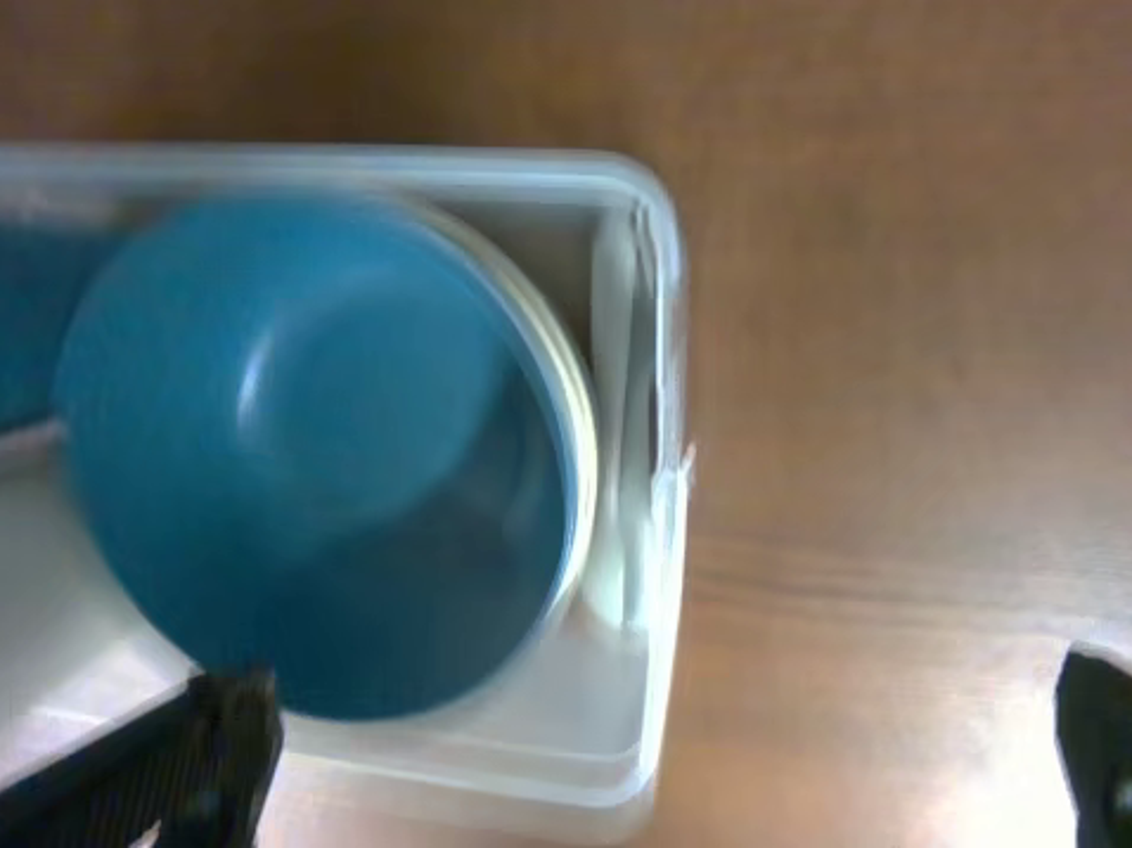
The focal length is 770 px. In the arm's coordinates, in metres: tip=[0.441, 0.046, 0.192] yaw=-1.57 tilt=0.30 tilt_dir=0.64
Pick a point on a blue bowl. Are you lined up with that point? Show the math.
Blue bowl: at (318, 446)
Spot straight below the gripper: (746, 410)
Error right in the picture ≈ -0.163 m
Error up in the picture ≈ -0.016 m
Picture right, in the arm's axes = (cos(yaw), sin(yaw)) = (cos(-1.57), sin(-1.57)) = (0.001, -1.000)
Picture up, in the arm's axes = (-sin(yaw), cos(yaw)) = (1.000, 0.001)
Move = error right × picture right + error up × picture up = -0.163 × (0.001, -1.000) + (-0.016) × (1.000, 0.001) = (-0.016, 0.163) m
New position = tip + move = (0.441, 0.046) + (-0.016, 0.163) = (0.425, 0.209) m
Distance to move = √((-0.016)² + 0.163²) = 0.164 m
Lined up (within 0.02 m)? 0.164 ≥ 0.02, so no
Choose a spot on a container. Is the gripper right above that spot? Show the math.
Container: at (29, 650)
Spot straight below the gripper: (746, 410)
Error right in the picture ≈ -0.205 m
Error up in the picture ≈ -0.061 m
Picture right, in the arm's axes = (cos(yaw), sin(yaw)) = (cos(-1.57), sin(-1.57)) = (0.001, -1.000)
Picture up, in the arm's axes = (-sin(yaw), cos(yaw)) = (1.000, 0.001)
Move = error right × picture right + error up × picture up = -0.205 × (0.001, -1.000) + (-0.061) × (1.000, 0.001) = (-0.061, 0.205) m
New position = tip + move = (0.441, 0.046) + (-0.061, 0.205) = (0.380, 0.251) m
Distance to move = √((-0.061)² + 0.205²) = 0.214 m
Lined up (within 0.02 m)? 0.214 ≥ 0.02, so no
